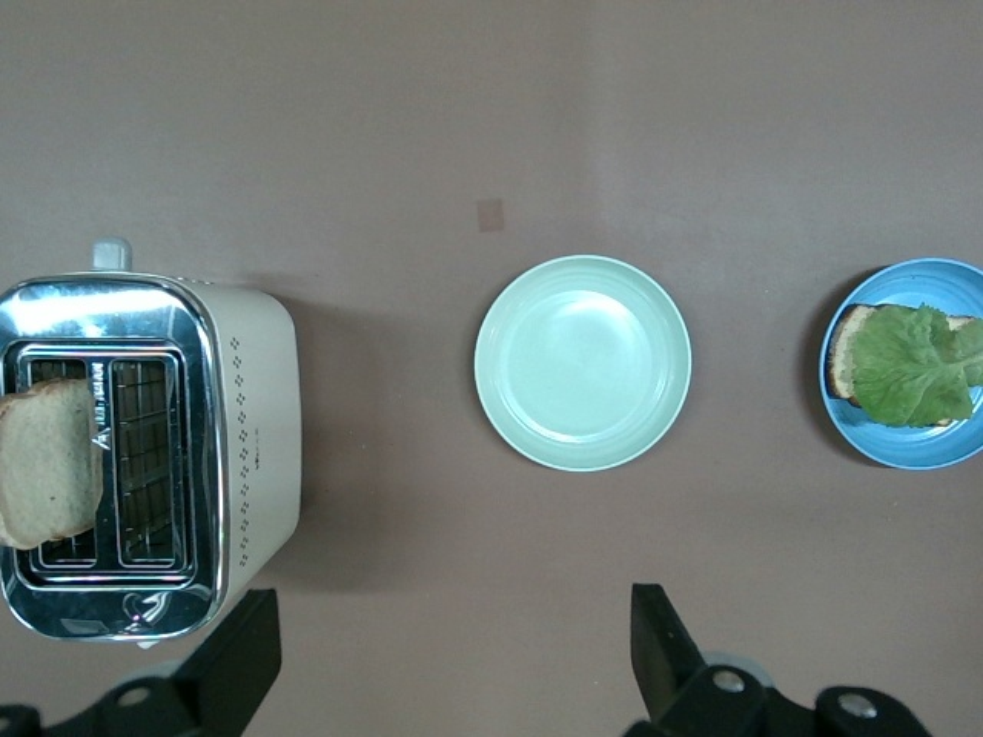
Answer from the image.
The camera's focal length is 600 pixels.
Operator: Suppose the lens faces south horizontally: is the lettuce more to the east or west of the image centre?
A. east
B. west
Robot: B.
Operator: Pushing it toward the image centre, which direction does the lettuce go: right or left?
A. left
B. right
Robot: A.
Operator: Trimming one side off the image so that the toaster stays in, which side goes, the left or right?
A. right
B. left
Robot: A.
